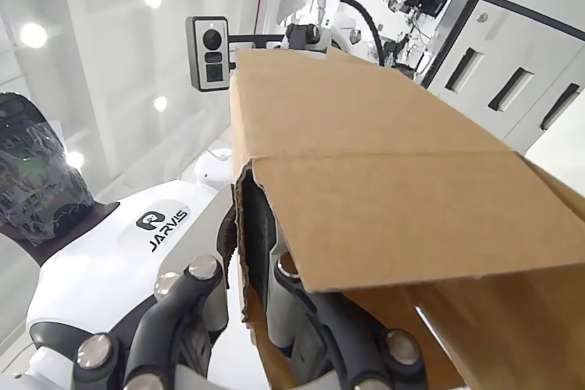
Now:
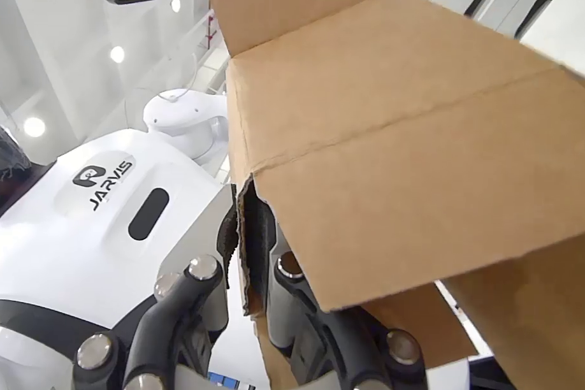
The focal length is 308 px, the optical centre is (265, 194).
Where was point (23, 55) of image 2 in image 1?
[78, 96]
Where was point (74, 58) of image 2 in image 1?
[123, 102]
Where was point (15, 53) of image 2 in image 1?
[72, 93]
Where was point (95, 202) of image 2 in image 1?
[154, 245]
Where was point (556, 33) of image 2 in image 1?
[579, 128]
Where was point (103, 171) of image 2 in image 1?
[162, 217]
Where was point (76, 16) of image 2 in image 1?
[131, 67]
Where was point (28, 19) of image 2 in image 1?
[89, 65]
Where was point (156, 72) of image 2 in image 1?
[193, 121]
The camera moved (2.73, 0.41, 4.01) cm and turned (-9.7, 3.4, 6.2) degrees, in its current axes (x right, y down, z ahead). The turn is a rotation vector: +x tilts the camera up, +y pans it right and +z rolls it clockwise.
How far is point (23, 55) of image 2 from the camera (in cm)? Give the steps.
Match in image 1: (78, 96)
Lens distortion: too large to triangulate
Depth: about 309.0 cm
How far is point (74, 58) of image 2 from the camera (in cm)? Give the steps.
Match in image 1: (123, 102)
Lens distortion: small
With the camera's turn undone = (123, 102) rotated by (9.7, -3.4, -6.2) degrees = (77, 57)
Parallax in x = 77 - 74 = 3 px, too small to triangulate
Depth: about 368.2 cm
